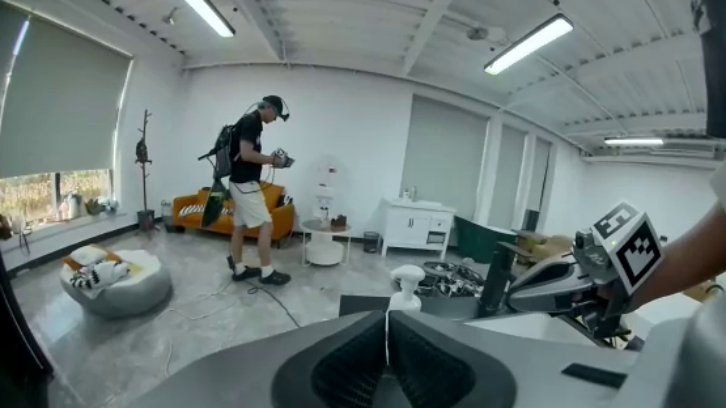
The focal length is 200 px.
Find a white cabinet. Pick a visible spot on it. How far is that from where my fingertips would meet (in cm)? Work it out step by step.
Where the fingertips would meet: at (396, 305), depth ≈ 11.0 cm
White cabinet: at (415, 225), depth ≈ 285.0 cm
Ahead = object depth - fingertip depth = 285.0 - 11.0 = 274.0 cm
Right of the fingertips ≈ 47.0 cm
Down from the fingertips ≈ 10.0 cm
Distance = sqrt(ahead^2 + right^2 + down^2) = sqrt(274.0^2 + 47.0^2 + 10.0^2) = 278.2 cm
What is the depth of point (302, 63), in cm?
245.1
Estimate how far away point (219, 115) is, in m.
2.481
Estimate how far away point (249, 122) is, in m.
1.266
